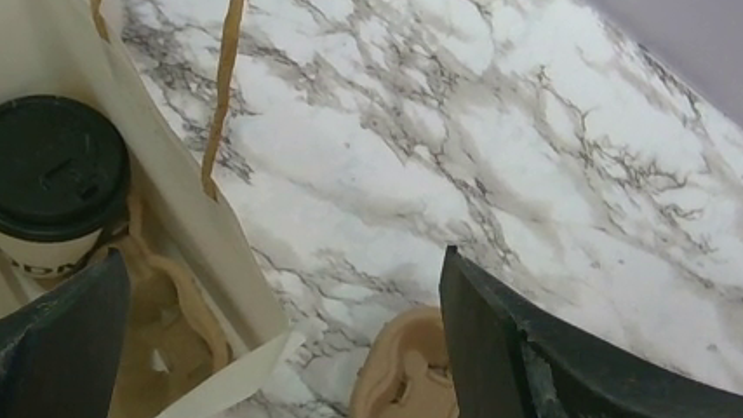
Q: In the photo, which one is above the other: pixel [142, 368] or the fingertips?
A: the fingertips
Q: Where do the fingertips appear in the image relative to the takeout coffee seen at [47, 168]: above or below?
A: below
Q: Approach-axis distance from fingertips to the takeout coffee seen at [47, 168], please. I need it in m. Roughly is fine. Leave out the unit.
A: 0.17
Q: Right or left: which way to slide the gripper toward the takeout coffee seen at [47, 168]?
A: left
